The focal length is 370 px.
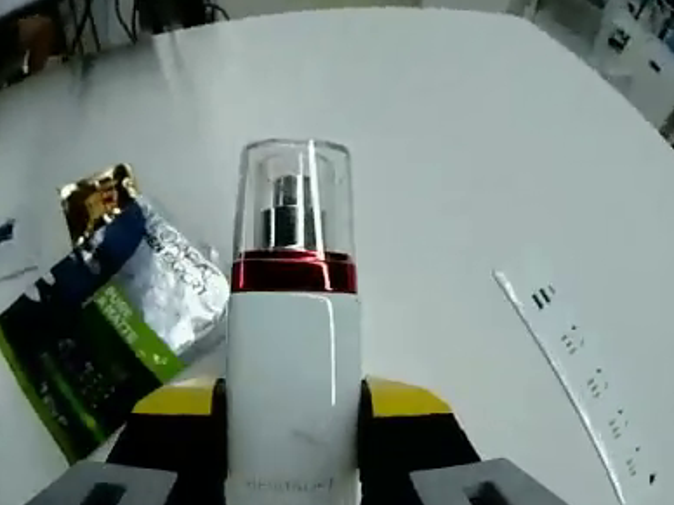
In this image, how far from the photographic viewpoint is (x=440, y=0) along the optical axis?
213.4 centimetres

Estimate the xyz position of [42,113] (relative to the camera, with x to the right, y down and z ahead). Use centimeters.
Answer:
(-31.2, -14.4, 28.0)

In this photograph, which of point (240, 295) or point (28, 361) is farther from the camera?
point (28, 361)

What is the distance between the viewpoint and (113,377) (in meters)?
0.17

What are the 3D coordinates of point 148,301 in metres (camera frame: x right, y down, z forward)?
(-0.112, 0.031, 0.200)

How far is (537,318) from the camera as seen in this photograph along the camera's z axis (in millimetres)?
237

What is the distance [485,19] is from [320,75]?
1.519ft

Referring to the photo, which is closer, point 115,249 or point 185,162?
point 115,249

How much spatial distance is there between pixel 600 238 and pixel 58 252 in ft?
1.51

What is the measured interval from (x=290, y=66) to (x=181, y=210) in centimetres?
21.9

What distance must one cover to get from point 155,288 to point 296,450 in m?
0.16

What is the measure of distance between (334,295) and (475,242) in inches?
7.67

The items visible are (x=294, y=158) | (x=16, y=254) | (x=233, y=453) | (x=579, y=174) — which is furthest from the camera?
(x=579, y=174)

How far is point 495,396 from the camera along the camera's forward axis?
0.20 meters

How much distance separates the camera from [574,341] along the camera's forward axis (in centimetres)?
23.1

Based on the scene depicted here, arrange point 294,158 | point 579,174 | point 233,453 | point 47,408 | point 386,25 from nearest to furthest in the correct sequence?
point 233,453
point 294,158
point 47,408
point 579,174
point 386,25

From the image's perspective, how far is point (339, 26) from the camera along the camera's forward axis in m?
0.44

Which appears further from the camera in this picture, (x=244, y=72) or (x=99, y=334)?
(x=244, y=72)

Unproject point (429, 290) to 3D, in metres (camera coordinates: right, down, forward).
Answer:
(0.062, 0.026, 0.238)

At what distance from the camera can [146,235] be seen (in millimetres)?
224

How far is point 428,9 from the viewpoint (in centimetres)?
54.3

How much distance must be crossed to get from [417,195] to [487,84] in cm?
24.6

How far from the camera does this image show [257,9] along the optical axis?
5.379 ft
